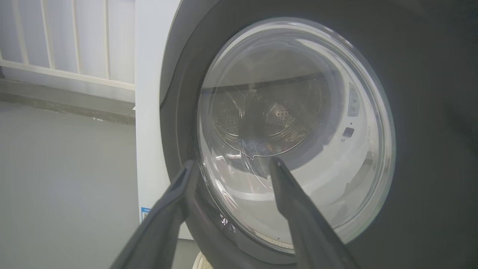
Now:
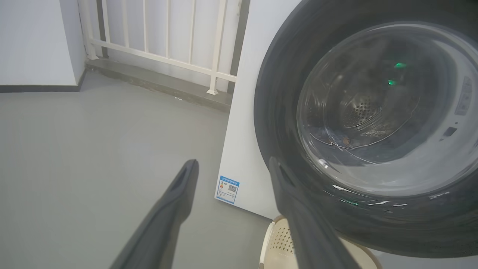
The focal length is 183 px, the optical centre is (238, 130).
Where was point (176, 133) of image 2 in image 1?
[93, 162]
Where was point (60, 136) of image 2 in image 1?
out of view
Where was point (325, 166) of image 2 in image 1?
[248, 178]
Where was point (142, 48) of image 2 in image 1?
[47, 65]
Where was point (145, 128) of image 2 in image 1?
[51, 161]
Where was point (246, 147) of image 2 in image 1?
[162, 172]
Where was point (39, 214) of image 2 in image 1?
out of view
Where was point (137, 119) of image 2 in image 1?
[41, 151]
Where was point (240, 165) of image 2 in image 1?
[160, 192]
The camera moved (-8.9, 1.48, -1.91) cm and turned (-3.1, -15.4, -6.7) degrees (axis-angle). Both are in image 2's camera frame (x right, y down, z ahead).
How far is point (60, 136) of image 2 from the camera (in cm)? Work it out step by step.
Match in image 1: out of view, so can't triangulate
Depth by eye ≈ 74.7 cm
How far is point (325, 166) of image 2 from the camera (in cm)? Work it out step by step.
Match in image 1: (248, 178)
Lens distortion: small
Corrected for the turn = (248, 178) rotated by (3.1, 15.4, 6.7) degrees = (293, 173)
Shift in x = 293 - 325 = -32 px
Pixels from centre = 293 - 238 = 55 px
Depth = (focal length × move right - pixels from centre × move ahead) / shift = (183 × (-8.9) - 55 × (-1.91)) / (-32) = (-1628.7 - (-105.05)) / (-32) = -1523.65 / (-32) = 47.6 cm
